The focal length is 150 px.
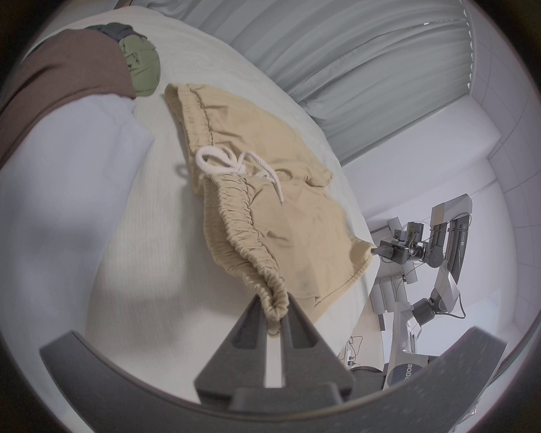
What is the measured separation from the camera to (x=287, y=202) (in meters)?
0.234

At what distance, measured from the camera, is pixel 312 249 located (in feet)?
0.773

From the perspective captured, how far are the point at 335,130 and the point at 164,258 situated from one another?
190.6 cm

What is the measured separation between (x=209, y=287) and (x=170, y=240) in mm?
50

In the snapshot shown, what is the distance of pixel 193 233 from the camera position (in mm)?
121

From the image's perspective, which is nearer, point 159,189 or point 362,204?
point 159,189

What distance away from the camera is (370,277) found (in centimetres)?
54.2

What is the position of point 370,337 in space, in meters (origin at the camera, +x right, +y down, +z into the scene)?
(1.459, 1.745, 1.474)

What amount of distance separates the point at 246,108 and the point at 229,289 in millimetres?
266

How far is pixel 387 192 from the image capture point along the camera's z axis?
1.691 meters

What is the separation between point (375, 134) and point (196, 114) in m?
2.206

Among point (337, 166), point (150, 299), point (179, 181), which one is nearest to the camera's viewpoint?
point (150, 299)

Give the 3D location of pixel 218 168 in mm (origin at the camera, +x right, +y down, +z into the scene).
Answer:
(-50, -46, 133)

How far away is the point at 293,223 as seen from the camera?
221mm

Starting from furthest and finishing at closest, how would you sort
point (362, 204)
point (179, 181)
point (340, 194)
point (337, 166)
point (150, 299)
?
point (362, 204), point (337, 166), point (340, 194), point (179, 181), point (150, 299)

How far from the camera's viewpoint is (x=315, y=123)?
1.278 m

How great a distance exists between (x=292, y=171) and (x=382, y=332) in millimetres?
3310

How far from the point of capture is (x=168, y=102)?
14.2 cm

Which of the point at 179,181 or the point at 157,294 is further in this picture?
the point at 179,181

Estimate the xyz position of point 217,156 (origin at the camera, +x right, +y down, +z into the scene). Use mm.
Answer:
(-54, -61, 138)

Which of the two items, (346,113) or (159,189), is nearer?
(159,189)

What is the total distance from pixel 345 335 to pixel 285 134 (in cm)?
49.2

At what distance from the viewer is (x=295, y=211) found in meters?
0.242
